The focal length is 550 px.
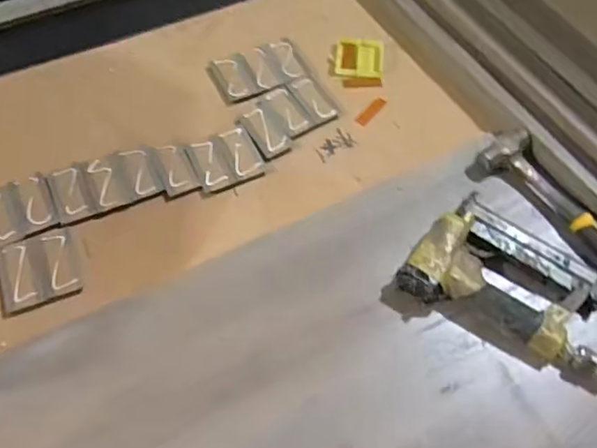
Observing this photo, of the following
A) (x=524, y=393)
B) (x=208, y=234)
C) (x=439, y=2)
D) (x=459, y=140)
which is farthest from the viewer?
(x=439, y=2)

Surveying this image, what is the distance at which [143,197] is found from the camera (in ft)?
2.142

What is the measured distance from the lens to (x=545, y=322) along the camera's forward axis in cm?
56.6

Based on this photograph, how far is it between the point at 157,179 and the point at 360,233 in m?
0.252

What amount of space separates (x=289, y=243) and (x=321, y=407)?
0.177 meters

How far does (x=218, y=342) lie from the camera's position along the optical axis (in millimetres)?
552

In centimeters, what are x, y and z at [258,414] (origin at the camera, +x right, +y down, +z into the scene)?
(-3.9, 18.5, 53.3)

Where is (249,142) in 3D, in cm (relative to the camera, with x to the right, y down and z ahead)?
(-6.2, -10.3, 69.5)

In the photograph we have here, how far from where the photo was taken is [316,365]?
549 mm

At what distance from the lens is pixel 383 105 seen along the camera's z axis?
0.743m

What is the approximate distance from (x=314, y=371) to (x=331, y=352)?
2.6 centimetres

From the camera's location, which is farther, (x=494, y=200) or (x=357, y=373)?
(x=494, y=200)

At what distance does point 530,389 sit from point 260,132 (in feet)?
1.400

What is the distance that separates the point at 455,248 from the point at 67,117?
1.798 feet

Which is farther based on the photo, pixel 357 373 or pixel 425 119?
pixel 425 119

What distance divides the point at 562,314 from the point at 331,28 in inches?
20.19

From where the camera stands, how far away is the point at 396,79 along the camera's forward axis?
76.5 cm

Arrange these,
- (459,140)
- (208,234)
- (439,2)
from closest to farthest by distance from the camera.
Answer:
(208,234) < (459,140) < (439,2)

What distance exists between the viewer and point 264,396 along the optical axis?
0.538m

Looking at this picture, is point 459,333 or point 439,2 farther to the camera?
point 439,2

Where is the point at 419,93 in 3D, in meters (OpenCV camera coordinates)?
(0.166, -0.179, 0.757)

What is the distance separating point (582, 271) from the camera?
1.961ft

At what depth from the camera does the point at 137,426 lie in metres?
0.520
